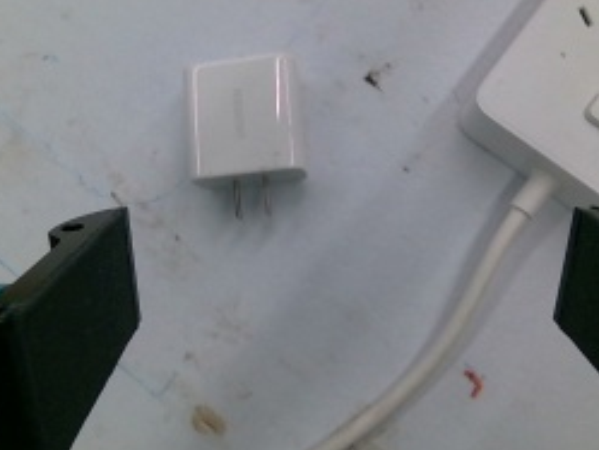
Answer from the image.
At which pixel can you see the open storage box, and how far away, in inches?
I can't see the open storage box here.

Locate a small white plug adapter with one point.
(244, 119)

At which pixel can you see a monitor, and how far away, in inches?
The camera can't see the monitor from here.

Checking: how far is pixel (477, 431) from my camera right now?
8.4 in

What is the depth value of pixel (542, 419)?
8.3 in

